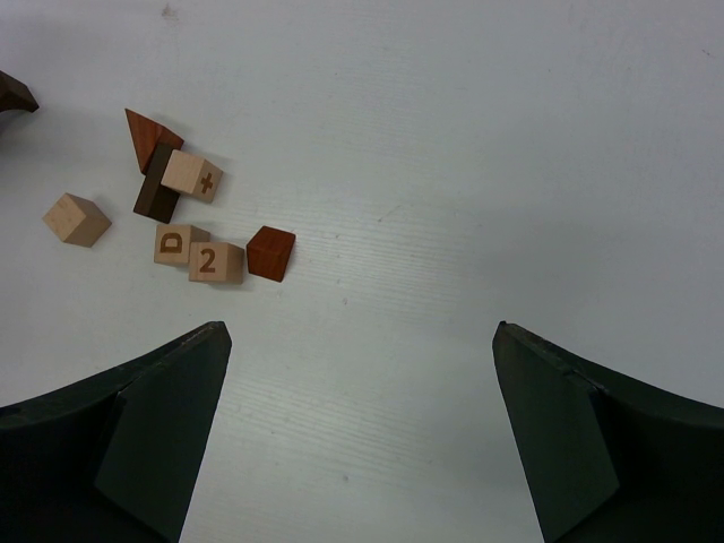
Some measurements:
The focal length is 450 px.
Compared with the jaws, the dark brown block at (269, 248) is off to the left.
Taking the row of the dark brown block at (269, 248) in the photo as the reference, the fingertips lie below it.
